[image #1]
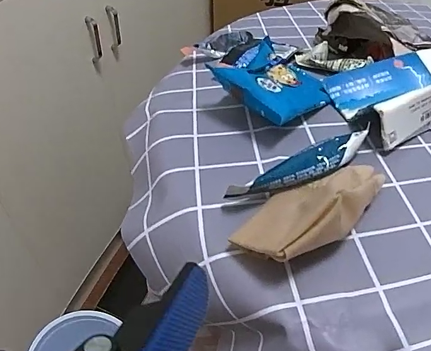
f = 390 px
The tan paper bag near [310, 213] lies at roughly 16.0 centimeters from the camera.
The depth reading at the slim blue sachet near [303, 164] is 21.1 centimeters.
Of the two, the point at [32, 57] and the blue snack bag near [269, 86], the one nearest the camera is the blue snack bag near [269, 86].
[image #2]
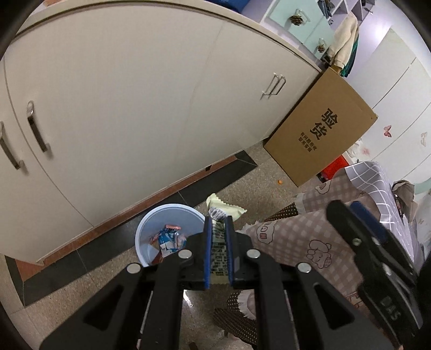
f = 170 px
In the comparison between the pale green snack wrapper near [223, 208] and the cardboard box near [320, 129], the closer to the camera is the pale green snack wrapper.
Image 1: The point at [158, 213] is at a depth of 22.5 centimeters.
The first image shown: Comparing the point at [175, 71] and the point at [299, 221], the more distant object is the point at [175, 71].
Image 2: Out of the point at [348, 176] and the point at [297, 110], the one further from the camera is the point at [297, 110].
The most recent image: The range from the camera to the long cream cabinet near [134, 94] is 25.1 centimeters.
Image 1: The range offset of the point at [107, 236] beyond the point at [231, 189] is 79.6 centimeters.
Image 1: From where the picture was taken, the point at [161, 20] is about 99.5 centimeters away.
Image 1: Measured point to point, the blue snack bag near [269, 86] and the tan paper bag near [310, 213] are 12.0 centimeters apart.
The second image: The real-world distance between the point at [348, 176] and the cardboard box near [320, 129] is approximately 79.5 centimeters.
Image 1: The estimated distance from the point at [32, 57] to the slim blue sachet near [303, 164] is 63.4 centimeters.
